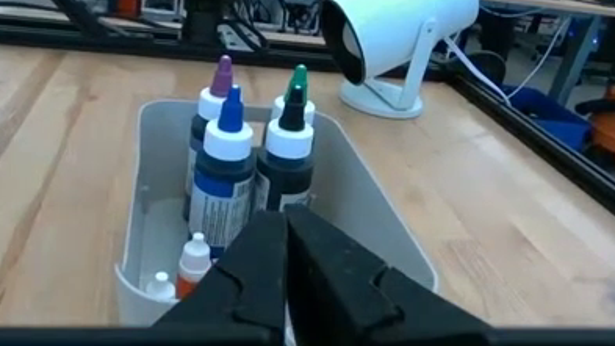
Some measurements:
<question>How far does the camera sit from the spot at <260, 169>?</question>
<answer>Approximately 30.6 centimeters.</answer>
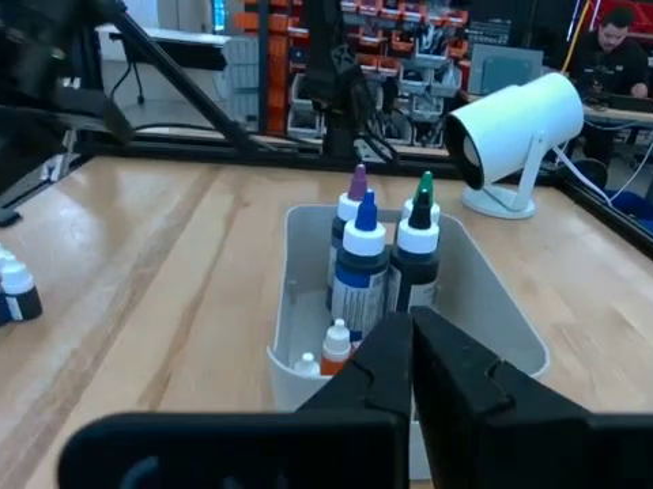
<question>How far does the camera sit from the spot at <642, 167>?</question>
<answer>Approximately 308.3 centimeters.</answer>
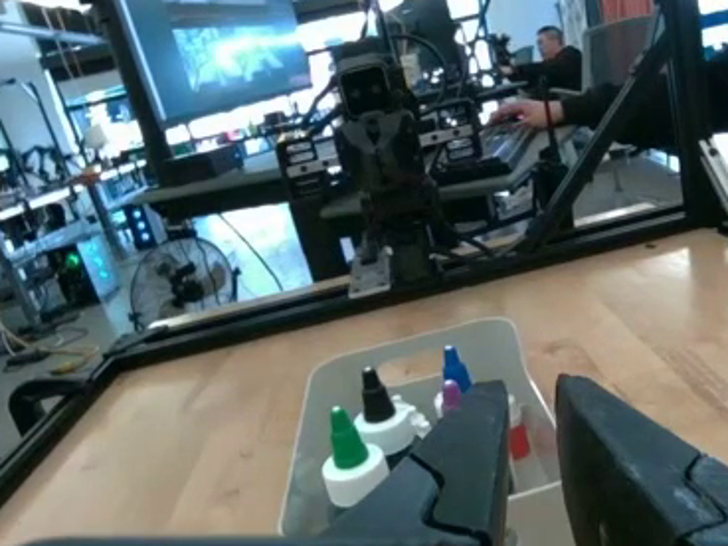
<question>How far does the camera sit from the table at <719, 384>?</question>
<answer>Approximately 41.7 centimeters.</answer>
